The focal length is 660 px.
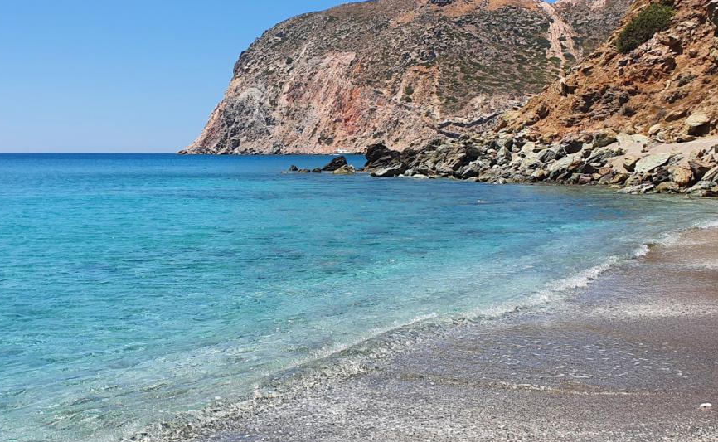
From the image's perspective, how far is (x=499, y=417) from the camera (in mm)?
5848

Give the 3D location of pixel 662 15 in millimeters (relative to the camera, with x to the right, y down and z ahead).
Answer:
(21738, -14820, 48677)

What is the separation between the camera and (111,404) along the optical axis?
250 inches

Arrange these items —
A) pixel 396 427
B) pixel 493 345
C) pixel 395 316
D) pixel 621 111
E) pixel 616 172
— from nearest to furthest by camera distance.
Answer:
pixel 396 427
pixel 493 345
pixel 395 316
pixel 616 172
pixel 621 111

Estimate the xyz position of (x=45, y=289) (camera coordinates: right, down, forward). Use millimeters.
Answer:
(-5929, 1303, 12056)

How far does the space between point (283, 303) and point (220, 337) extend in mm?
2177

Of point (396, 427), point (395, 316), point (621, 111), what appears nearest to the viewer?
point (396, 427)

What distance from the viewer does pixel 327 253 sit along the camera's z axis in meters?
16.7

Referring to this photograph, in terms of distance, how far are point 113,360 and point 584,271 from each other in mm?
9438

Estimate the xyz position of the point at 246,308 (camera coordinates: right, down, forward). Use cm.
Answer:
(-184, 142, 1065)

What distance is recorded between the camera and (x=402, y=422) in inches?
227

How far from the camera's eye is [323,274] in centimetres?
1381

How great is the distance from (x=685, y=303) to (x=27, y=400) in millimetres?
9122

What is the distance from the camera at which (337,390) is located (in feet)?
21.9

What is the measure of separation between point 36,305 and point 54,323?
1.47 metres

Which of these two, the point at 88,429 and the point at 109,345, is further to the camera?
the point at 109,345

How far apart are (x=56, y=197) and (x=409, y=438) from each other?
131 feet

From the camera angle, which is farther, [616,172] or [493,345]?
[616,172]

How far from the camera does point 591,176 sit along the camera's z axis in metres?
39.8

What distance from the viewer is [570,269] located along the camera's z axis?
1394 centimetres

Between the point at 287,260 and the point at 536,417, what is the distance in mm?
10354

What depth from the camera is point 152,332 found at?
9.14 meters

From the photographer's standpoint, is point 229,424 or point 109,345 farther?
point 109,345
